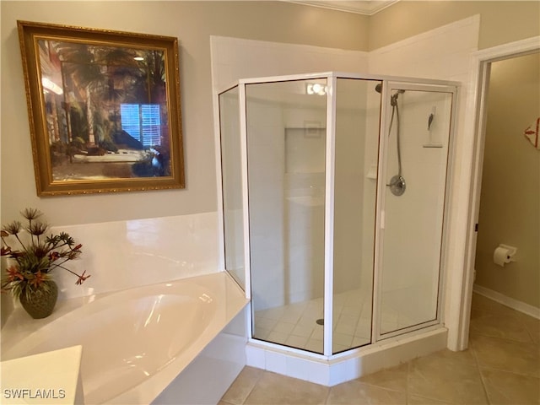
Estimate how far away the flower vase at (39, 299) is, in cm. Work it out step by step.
Edges: (21, 304), (58, 288)
Actual span: about 23.9 cm
Span in the image = sqrt((58 - 21)^2 + (304 - 288)^2) = 40 px
Focal length: about 340 px
Depth = focal length * actual span / span in the image = 340 * 23.9 / 40 = 203.1 cm
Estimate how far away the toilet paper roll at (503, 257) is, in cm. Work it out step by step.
Edges: (493, 253), (516, 253)
Actual span: about 20.4 cm
Span in the image = 516 - 493 = 23 px
Depth = focal length * actual span / span in the image = 340 * 20.4 / 23 = 301.6 cm
